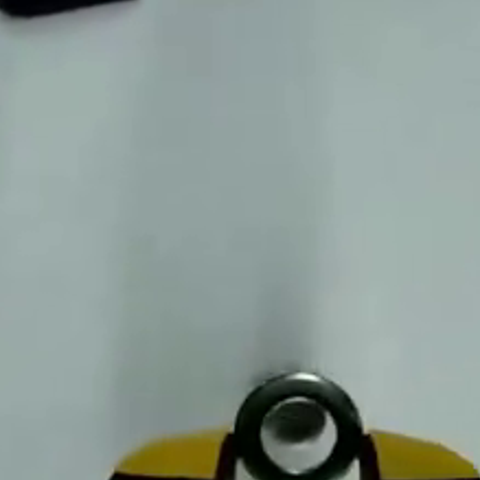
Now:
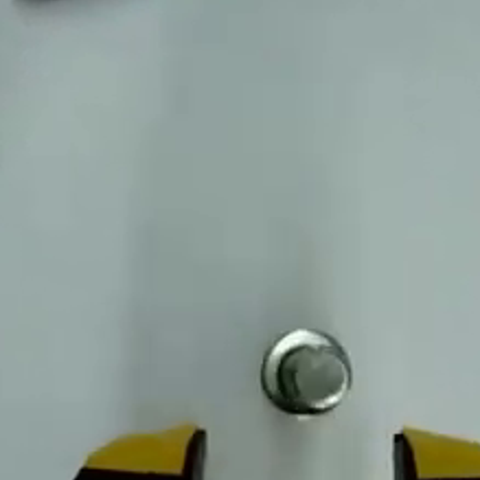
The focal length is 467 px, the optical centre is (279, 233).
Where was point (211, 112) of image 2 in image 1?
[194, 137]
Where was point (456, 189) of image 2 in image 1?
[441, 211]
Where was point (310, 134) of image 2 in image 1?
[293, 159]
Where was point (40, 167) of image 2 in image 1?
[26, 195]
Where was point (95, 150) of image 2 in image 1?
[80, 177]
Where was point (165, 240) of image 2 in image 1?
[151, 268]
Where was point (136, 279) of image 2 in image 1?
[124, 307]
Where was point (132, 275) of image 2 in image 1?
[120, 303]
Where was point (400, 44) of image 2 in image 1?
[385, 62]
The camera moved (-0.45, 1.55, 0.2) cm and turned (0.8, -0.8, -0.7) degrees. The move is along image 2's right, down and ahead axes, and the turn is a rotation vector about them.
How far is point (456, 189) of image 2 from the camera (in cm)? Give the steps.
Match in image 1: (441, 211)
Lens distortion: too large to triangulate
Depth ≈ 22.1 cm
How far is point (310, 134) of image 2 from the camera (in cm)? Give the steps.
Match in image 1: (293, 159)
Lens distortion: small
Without the rotation = (293, 159) rotated by (-0.8, 0.8, 0.7) degrees = (300, 166)
Parallax in y = 166 - 134 = 32 px
Pixels from centre = 166 - 233 = -67 px
Depth = (focal length * move down - pixels from centre * move ahead) / parallax = (467 * 1.55 - (-67) * 0.2) / 32 = (723.85 - (-13.4)) / 32 = 737.25 / 32 = 23.0 cm
